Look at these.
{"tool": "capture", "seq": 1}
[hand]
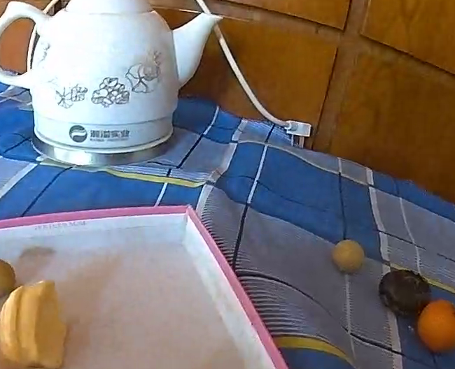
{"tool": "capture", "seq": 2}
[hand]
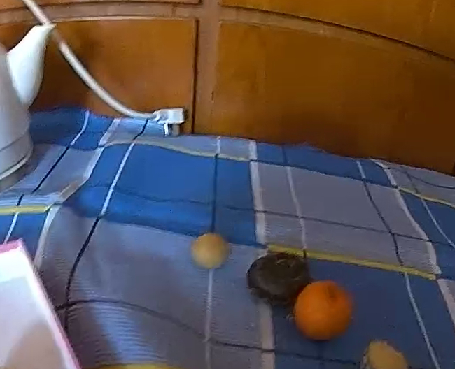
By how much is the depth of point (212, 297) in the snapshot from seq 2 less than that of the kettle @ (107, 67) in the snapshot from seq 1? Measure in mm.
78 millimetres

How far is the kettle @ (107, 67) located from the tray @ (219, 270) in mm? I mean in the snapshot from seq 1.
217 millimetres

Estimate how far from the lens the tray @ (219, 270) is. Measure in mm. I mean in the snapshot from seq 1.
253 millimetres

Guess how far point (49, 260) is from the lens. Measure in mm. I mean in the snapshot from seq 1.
264 millimetres

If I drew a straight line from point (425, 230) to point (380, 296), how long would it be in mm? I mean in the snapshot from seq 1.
169 millimetres

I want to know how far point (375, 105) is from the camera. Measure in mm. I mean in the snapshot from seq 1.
548 millimetres

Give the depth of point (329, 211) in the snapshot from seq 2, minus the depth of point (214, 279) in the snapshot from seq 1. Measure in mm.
153 millimetres

